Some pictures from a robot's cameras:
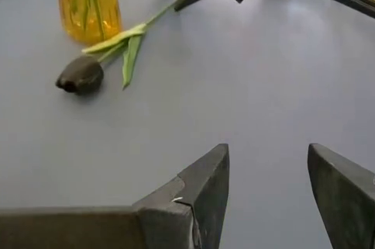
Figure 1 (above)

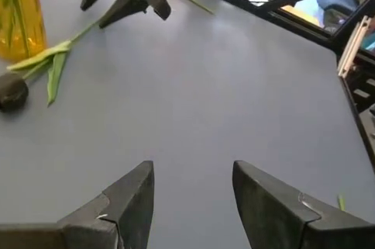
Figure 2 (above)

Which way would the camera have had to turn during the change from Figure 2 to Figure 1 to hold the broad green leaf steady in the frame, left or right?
right

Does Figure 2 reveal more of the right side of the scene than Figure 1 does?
yes

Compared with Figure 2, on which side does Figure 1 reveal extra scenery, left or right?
left

